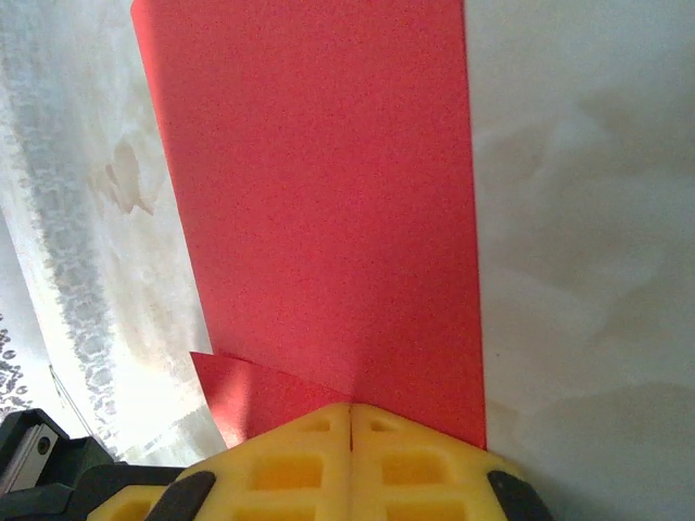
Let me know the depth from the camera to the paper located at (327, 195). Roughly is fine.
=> Roughly 8 centimeters
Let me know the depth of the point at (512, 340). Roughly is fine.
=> Roughly 6 centimeters
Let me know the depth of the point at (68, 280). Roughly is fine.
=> Roughly 32 centimeters
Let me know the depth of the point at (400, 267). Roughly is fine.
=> Roughly 7 centimeters
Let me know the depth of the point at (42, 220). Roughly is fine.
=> Roughly 33 centimeters
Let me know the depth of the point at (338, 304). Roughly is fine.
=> Roughly 9 centimeters
